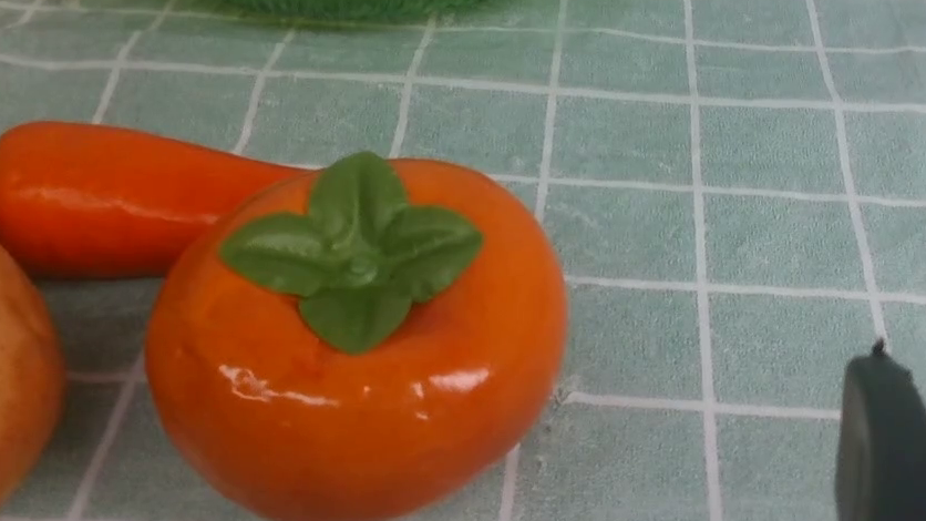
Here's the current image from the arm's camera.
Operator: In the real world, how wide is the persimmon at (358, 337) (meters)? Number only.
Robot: 0.088
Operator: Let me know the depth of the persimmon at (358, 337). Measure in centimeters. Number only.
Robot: 19.4
